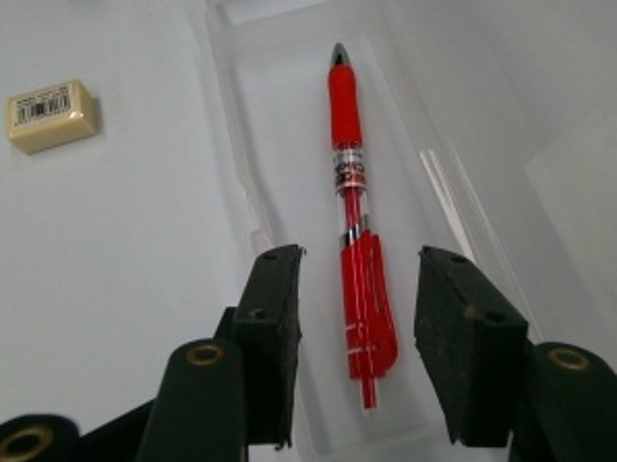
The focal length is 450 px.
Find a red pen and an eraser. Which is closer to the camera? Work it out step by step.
Red pen: at (371, 338), depth ≈ 14.4 cm
Eraser: at (50, 112), depth ≈ 18.7 cm
Depths: 14.4 < 18.7
Closer to the camera: red pen
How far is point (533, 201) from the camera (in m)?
0.167
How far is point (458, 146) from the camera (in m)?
0.178
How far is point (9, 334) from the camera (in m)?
0.166
